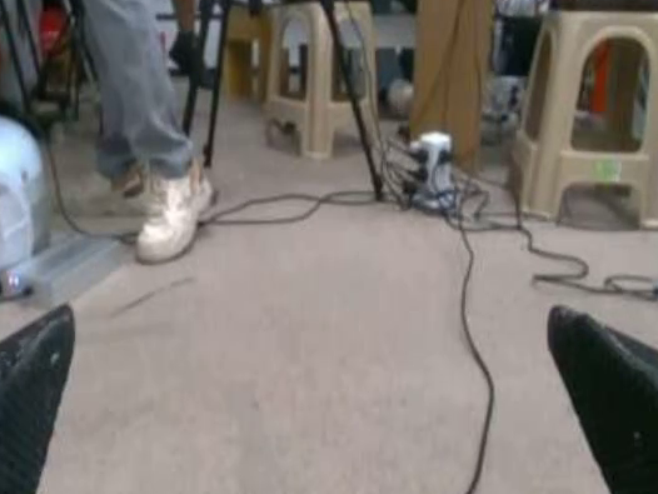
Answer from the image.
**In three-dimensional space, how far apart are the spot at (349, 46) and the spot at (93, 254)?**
111.3 cm or so.

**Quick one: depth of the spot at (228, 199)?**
157.5 cm.

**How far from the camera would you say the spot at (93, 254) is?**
112.2 cm, roughly.

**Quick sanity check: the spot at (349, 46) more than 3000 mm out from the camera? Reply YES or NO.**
NO

